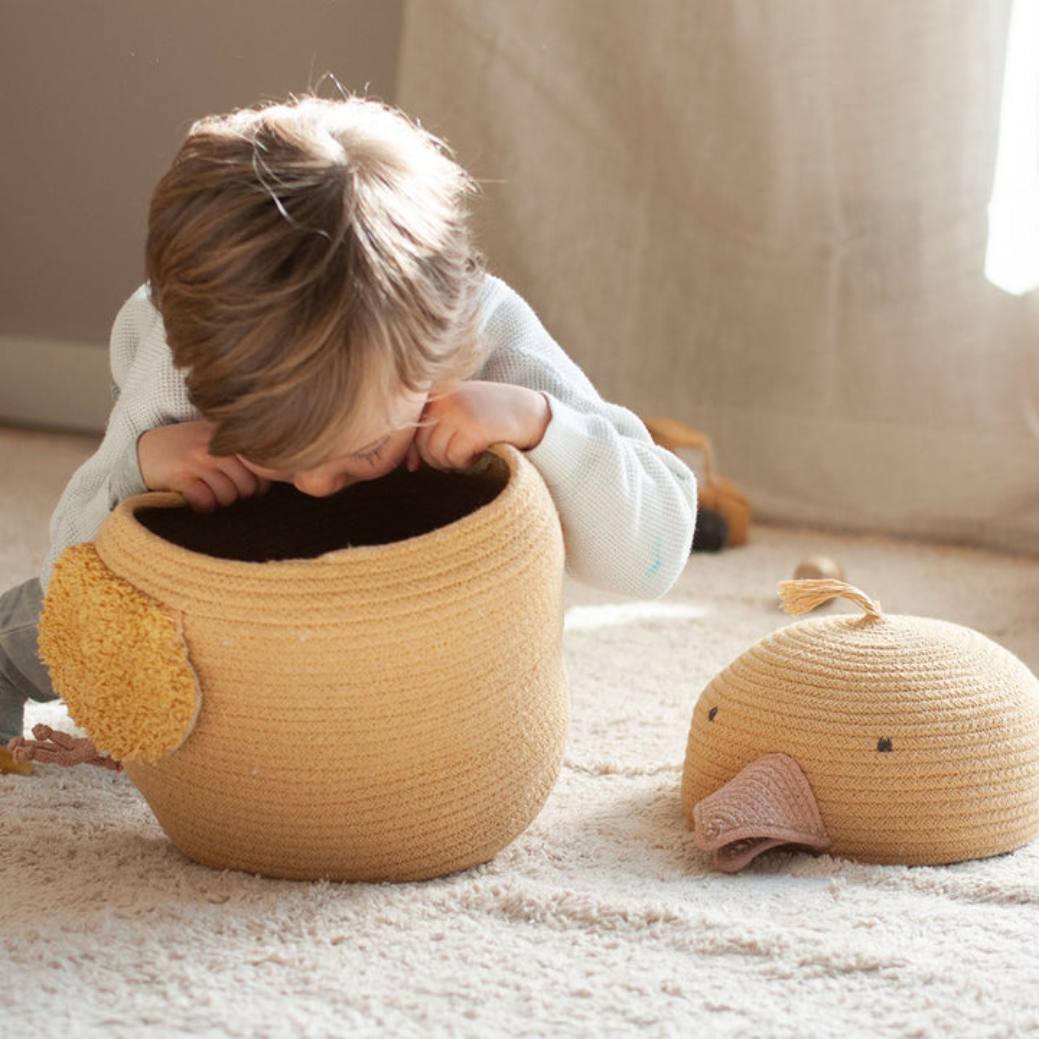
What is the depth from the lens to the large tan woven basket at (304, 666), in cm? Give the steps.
Edges: (46, 663), (566, 666)
Physical size parallel to the image plane ~ 25.2 cm
Size in the image = sqrt((566 - 46)**2 + (666 - 663)**2) = 520 px
Focal length ~ 3050 px
Distance = focal length * physical size / size in the image = 3050 * 25.2 / 520 = 147.8 cm
